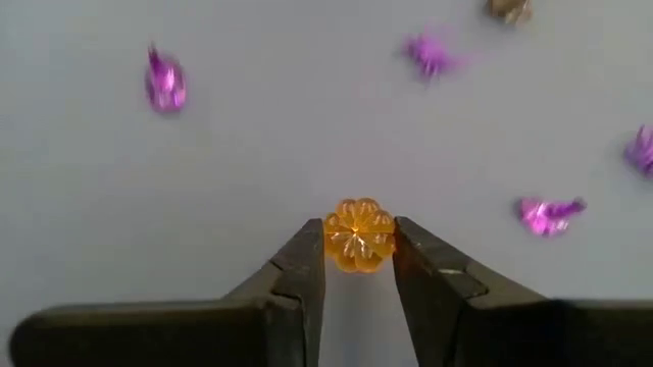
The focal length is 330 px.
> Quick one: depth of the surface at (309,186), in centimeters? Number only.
12.8
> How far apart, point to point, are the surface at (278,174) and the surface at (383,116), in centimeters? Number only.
5.4
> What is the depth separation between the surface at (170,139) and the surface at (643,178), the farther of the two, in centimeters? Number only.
4.2
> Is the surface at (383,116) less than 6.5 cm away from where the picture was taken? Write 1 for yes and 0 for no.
0
